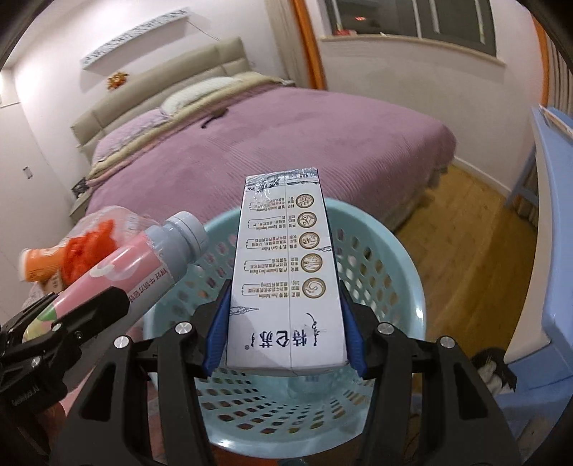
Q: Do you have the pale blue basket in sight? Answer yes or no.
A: Yes.
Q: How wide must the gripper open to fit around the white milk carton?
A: That'd be about 0.052 m.
